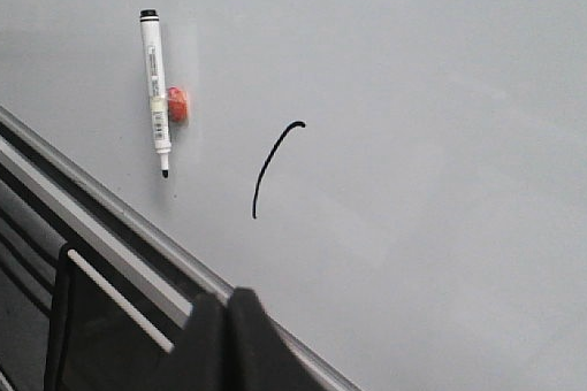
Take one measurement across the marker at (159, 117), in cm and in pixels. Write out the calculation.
Actual span ≈ 13.4 cm
Edge pixels: (148, 9), (166, 176)
Span in the image = √((166 − 148)² + (176 − 9)²) = 168 px
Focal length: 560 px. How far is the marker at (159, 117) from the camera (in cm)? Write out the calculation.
Distance = focal length × actual span / span in the image = 560 × 13.4 / 168 = 44.7 cm
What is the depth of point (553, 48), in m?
0.28
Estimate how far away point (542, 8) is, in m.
0.28
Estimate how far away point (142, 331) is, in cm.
57.5
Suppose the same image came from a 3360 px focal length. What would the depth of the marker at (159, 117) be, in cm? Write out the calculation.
Distance = focal length × actual span / span in the image = 3360 × 13.4 / 168 = 268.0 cm
